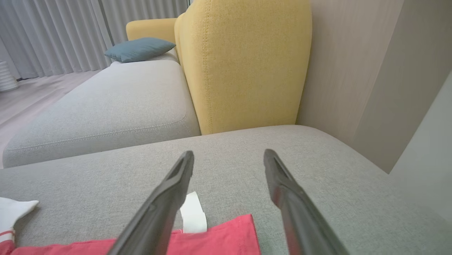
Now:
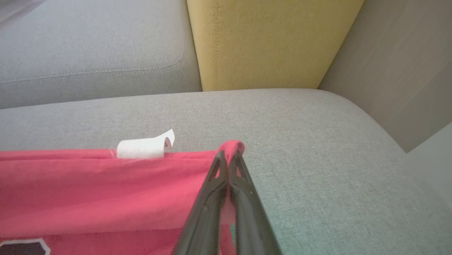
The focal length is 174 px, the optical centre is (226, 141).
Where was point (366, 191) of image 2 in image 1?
[327, 182]
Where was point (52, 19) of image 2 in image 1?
[85, 97]
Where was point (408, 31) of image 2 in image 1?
[342, 74]
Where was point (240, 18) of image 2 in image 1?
[223, 84]
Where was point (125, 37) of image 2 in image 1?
[141, 106]
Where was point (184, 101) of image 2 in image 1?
[188, 141]
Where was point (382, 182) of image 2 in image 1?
[341, 176]
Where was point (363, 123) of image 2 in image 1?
[326, 141]
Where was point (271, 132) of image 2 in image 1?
[252, 153]
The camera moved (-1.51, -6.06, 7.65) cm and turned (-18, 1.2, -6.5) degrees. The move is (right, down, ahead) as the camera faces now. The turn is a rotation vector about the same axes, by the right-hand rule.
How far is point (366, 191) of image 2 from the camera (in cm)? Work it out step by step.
In image 1: (327, 182)
Lens distortion: small
Corrected for the turn = (327, 182) rotated by (18, -1.2, 6.5) degrees = (317, 137)
Disparity in y = 137 - 191 = -54 px
Pixels from centre = 137 - 141 = -4 px
Depth = (focal length * move down - pixels from centre * move ahead) / disparity = (174 * (-6.06) - (-4) * 7.65) / (-54) = (-1054.44 - (-30.6)) / (-54) = -1023.84 / (-54) = 19.0 cm
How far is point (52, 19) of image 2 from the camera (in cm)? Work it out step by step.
In image 1: (85, 97)
Lens distortion: too large to triangulate
Depth ≈ 44.8 cm
